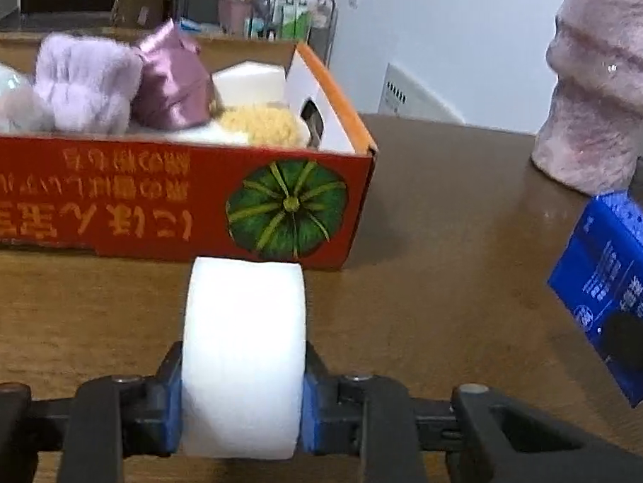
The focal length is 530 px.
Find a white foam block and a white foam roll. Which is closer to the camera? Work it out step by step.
White foam block: pixel (244, 84), depth ≈ 31.2 cm
White foam roll: pixel (244, 321), depth ≈ 12.7 cm
Depths: 12.7 < 31.2
Closer: white foam roll
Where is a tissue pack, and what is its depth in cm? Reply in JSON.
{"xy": [617, 263], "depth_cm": 16.9}
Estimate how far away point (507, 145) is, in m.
0.49
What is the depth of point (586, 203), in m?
0.40
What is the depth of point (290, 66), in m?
0.44
